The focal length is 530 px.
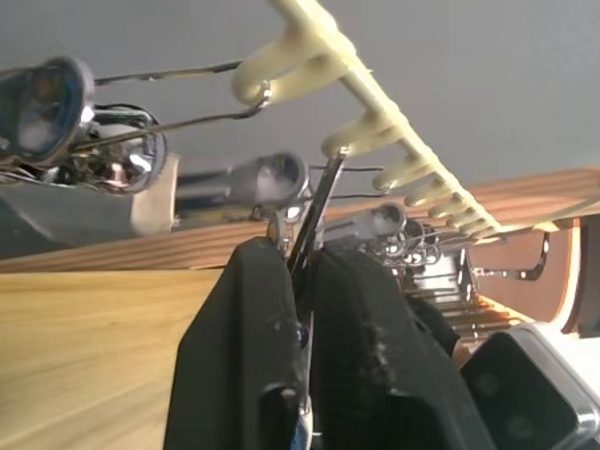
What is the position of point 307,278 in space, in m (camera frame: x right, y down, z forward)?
(0.001, 0.010, 0.095)

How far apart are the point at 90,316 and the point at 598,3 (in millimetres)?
595

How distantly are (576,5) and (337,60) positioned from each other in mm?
591

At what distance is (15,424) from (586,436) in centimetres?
29.8

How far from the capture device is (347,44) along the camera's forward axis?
107 millimetres

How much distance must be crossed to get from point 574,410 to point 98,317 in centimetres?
33.0

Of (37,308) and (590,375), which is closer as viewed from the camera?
(590,375)

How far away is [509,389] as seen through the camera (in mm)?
182

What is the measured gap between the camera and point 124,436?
0.387 metres

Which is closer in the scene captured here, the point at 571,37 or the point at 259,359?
the point at 259,359

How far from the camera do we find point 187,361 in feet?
0.215

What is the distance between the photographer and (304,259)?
98mm

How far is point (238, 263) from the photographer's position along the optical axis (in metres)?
0.083

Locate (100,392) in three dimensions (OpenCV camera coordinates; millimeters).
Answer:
(-149, 125, 375)

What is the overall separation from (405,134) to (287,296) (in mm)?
73

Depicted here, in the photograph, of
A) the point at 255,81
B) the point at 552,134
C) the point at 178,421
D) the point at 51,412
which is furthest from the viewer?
the point at 552,134

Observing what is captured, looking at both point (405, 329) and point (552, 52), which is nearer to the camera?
point (405, 329)

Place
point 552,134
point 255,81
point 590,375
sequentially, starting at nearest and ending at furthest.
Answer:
1. point 255,81
2. point 590,375
3. point 552,134

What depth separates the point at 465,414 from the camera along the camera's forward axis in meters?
0.065

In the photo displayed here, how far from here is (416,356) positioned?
68 mm

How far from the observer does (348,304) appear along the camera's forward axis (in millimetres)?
74

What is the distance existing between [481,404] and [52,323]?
0.932 ft

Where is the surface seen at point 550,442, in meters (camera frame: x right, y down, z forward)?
(0.079, 0.069, 0.171)
